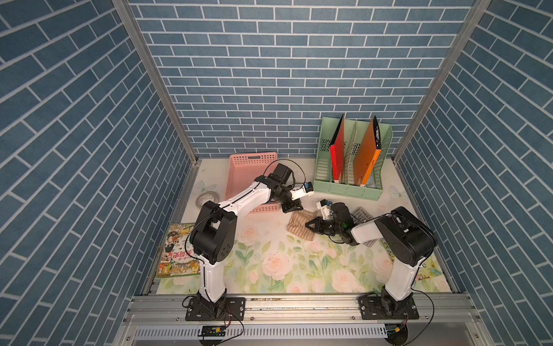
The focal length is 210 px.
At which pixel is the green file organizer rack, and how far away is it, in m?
(354, 131), 1.051 m
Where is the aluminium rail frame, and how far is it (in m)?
(149, 320), 0.733 m
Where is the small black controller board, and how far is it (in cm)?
(206, 330), 72.6 cm
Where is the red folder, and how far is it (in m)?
(337, 145), 0.888 m
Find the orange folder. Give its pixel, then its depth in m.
(366, 156), 0.881 m
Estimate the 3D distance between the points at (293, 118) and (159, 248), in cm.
85.7
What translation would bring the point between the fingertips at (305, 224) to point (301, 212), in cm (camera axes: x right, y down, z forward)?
-1.3, -4.9, 3.4
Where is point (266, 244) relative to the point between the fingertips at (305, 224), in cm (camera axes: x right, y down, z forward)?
-16.9, 7.3, -4.9
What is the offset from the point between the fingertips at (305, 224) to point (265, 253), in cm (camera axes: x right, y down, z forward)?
-17.4, 10.3, -7.6
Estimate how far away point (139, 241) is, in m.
0.809
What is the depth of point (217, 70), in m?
0.880
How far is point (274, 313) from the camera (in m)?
0.745
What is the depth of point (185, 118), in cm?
106.2
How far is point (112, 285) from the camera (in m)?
0.681
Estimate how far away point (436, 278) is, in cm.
82.7
